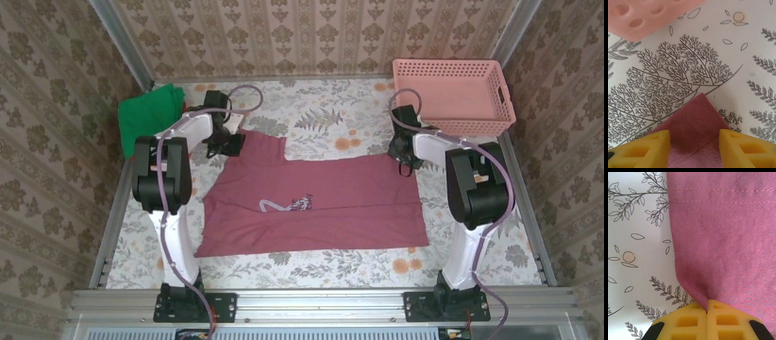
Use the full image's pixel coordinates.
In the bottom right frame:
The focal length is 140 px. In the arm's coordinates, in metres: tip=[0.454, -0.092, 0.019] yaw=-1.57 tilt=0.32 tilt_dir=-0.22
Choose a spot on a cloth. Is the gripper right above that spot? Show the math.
Cloth: pixel (741, 259)
Spot straight below the gripper: (706, 306)
Offset right in the picture ≈ 0.022 m
Offset up in the picture ≈ 0.032 m
Picture right, in the arm's axes = (cos(yaw), sin(yaw)) = (cos(-1.57), sin(-1.57)) = (0.001, -1.000)
Picture up, in the arm's axes = (-sin(yaw), cos(yaw)) = (1.000, 0.001)
Move = offset right × picture right + offset up × picture up = 0.022 × (0.001, -1.000) + 0.032 × (1.000, 0.001) = (0.032, -0.022) m
Target = tip + move = (0.454, -0.092) + (0.032, -0.022) = (0.486, -0.114) m
Length of the move = √(0.032² + (-0.022)²) = 0.039 m
Lined up (within 0.02 m)? 0.039 ≥ 0.02, so no
